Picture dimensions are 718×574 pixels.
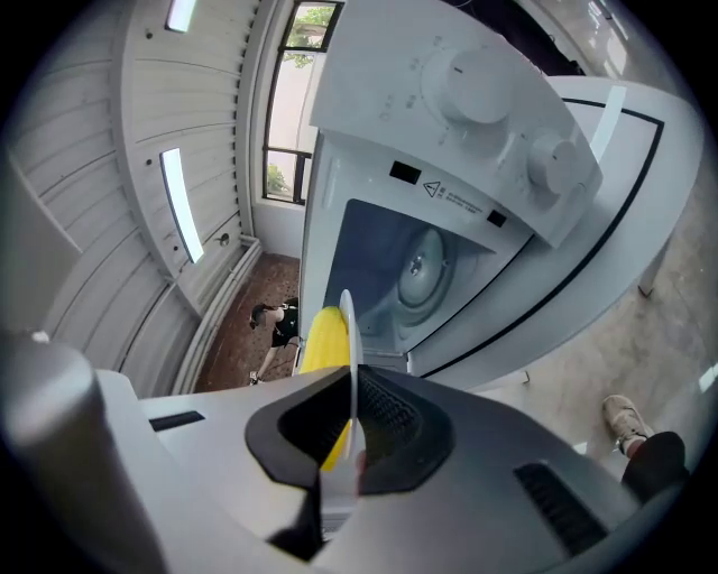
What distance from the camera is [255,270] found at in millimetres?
3184

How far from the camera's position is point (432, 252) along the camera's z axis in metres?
0.31

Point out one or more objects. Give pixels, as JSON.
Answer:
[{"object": "corn", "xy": [322, 338]}, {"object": "plate", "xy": [349, 331]}]

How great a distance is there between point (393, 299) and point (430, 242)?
175 millimetres

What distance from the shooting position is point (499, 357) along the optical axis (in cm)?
18.8

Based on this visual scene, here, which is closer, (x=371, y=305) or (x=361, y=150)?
(x=361, y=150)

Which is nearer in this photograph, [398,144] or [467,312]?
[398,144]

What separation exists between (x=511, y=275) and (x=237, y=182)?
3.63 metres

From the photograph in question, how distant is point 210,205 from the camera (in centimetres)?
190.0

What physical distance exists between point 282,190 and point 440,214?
141.49 inches

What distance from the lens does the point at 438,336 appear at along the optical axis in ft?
1.02

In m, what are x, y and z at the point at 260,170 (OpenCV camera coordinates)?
(-1.776, -2.082, 2.503)

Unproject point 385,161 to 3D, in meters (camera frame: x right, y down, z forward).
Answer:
(0.020, -0.092, 0.110)

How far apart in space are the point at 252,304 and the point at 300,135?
298.7 centimetres

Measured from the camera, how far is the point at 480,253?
0.627ft

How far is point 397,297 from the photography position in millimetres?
413

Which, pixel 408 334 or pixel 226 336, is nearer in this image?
pixel 408 334

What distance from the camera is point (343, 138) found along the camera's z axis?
0.10 metres
